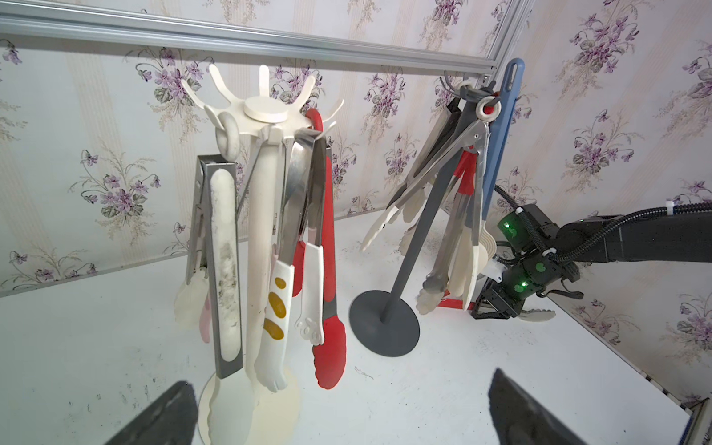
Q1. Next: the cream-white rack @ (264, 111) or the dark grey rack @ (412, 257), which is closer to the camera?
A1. The cream-white rack

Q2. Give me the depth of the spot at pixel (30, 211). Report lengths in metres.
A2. About 0.435 m

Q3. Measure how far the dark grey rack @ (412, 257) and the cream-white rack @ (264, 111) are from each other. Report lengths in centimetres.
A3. About 36.2 cm

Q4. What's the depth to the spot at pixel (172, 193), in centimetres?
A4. About 55.0 cm

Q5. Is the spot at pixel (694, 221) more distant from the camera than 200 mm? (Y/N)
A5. Y

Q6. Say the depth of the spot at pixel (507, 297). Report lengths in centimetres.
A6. About 52.1 cm

